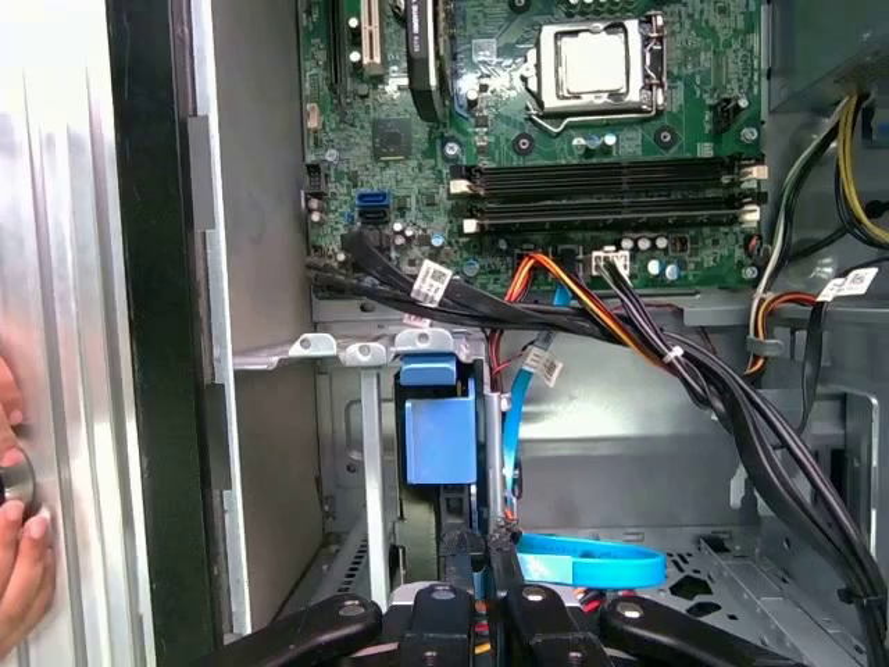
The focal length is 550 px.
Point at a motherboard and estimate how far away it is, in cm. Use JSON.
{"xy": [482, 132], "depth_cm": 29.7}
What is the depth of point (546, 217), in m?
0.281
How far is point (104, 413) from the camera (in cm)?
34.4
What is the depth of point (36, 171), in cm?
33.4
